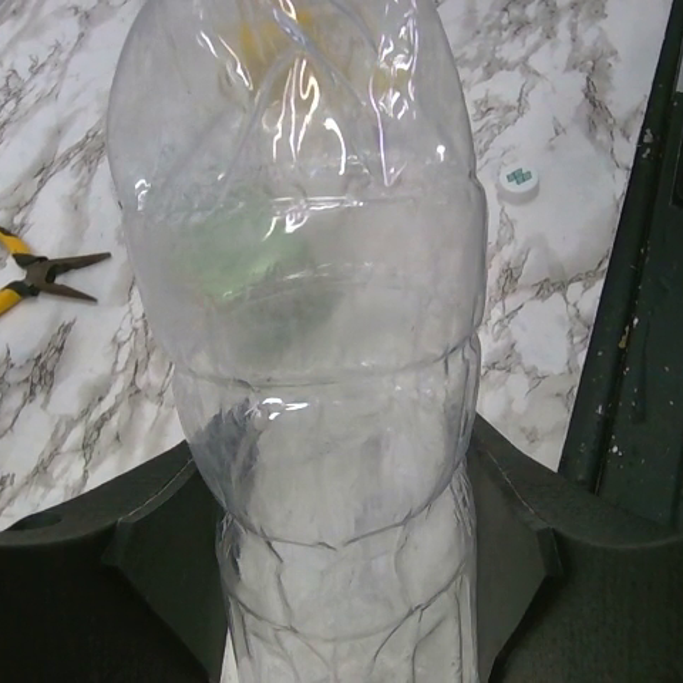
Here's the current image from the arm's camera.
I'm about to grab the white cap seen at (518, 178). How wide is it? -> approximately 3.0 cm
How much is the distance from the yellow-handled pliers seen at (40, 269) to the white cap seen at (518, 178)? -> approximately 38.8 cm
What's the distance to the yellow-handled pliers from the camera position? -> approximately 45.3 cm
